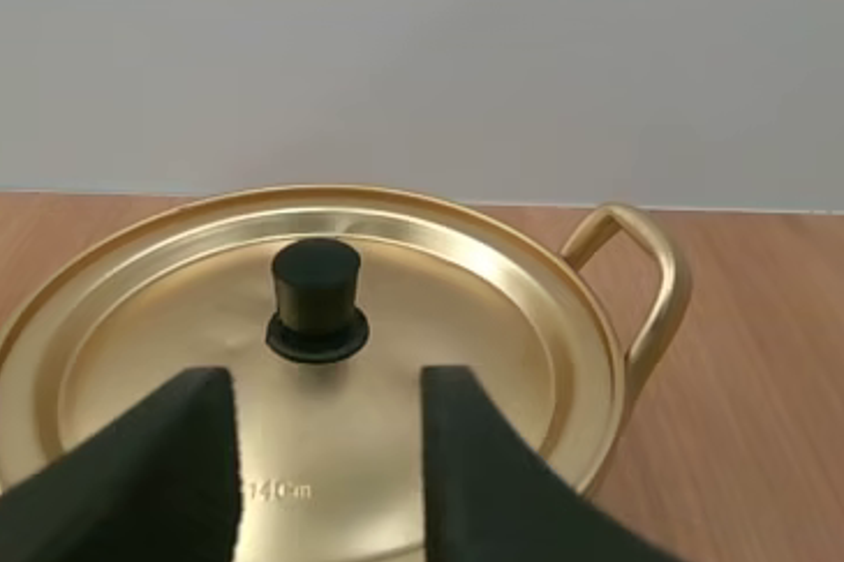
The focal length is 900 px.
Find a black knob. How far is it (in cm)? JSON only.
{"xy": [320, 299], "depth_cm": 22.6}
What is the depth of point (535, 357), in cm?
25.2
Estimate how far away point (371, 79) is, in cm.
42.1
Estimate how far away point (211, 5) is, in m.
0.403
